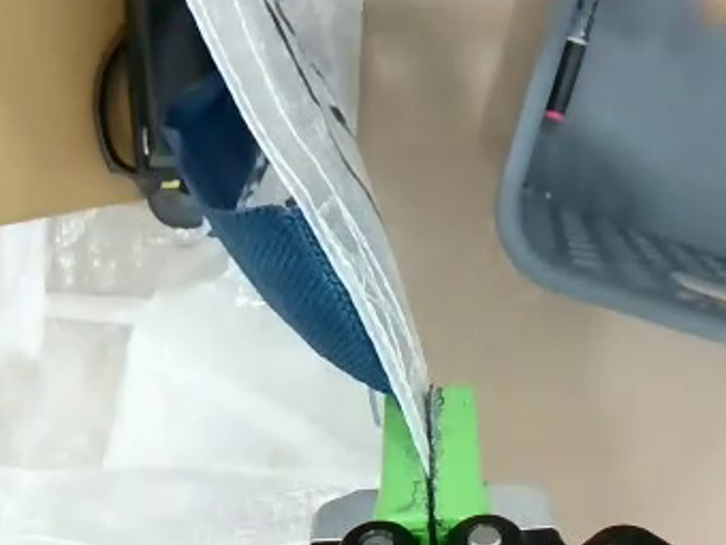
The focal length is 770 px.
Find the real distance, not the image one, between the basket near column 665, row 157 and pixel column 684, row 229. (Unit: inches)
1.4 inches.
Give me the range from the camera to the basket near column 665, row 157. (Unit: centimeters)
32.3 centimeters.
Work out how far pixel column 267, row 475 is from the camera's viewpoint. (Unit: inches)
14.9 inches.
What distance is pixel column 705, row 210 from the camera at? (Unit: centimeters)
32.5 centimeters.
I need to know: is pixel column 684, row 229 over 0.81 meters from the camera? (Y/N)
N.
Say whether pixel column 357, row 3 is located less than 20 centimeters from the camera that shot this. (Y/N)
N.
